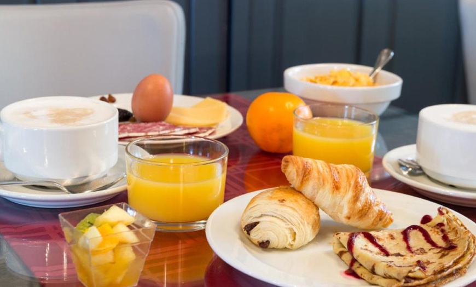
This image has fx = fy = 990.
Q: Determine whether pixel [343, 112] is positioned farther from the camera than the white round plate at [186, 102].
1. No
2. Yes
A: 1
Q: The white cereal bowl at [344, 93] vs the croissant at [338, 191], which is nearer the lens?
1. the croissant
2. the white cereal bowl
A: 1
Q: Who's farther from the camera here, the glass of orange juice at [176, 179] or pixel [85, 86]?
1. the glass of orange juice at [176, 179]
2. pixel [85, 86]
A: 2
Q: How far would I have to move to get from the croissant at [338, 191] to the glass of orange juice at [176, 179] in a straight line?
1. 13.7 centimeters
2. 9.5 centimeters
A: 1
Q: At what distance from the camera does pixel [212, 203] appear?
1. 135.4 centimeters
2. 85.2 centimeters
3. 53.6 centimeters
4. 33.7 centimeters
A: 2
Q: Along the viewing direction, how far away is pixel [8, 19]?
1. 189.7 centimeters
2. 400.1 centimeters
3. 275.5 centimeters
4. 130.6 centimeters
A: 4
